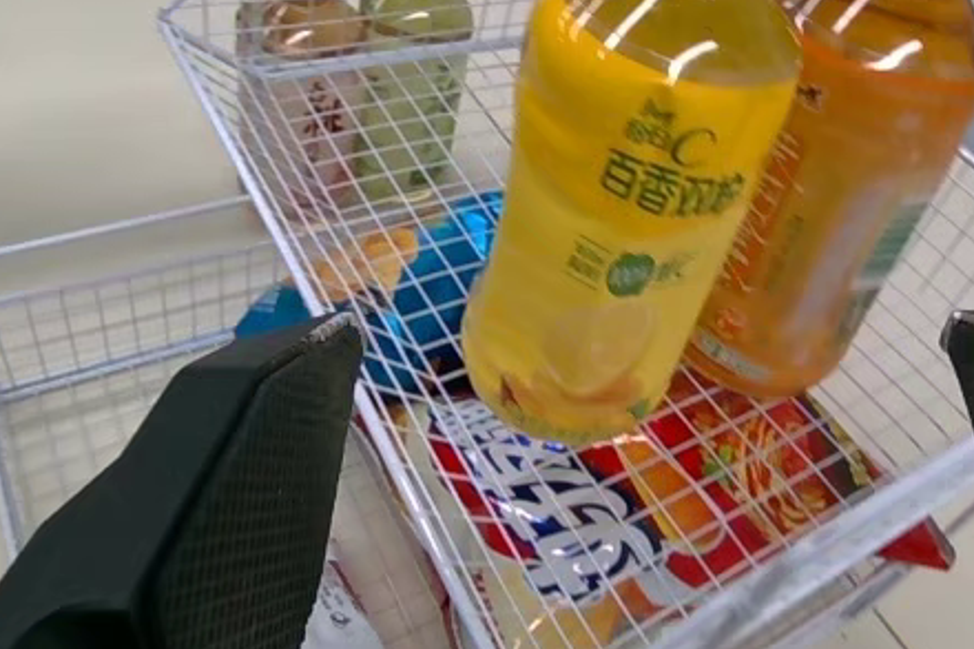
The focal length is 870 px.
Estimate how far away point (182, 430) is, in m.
0.07
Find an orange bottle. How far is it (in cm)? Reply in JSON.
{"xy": [893, 83], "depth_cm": 21.6}
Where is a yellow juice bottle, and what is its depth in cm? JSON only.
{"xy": [658, 76], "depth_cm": 17.6}
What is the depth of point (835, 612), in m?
0.39
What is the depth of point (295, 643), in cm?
7.8
